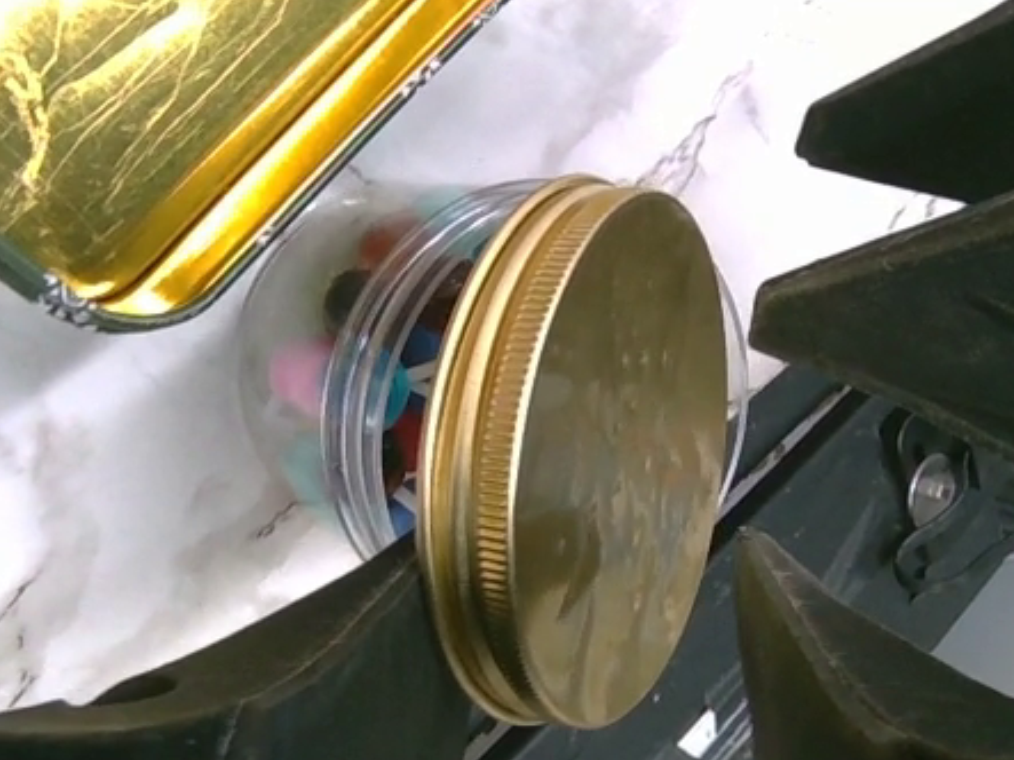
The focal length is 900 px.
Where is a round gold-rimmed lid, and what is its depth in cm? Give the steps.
Position in the image: (577, 410)
Opposite edges: (526, 721), (620, 189)
Size in pixels = √((620 − 526)² + (721 − 189)²) = 540 px
Physical size ≈ 7.7 cm
Depth = focal length × physical size ÷ size in pixels = 900 × 7.7 ÷ 540 = 12.8 cm
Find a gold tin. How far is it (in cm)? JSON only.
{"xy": [140, 72], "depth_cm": 15.3}
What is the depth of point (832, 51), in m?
0.271
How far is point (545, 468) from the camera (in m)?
0.118
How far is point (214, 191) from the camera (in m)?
0.164
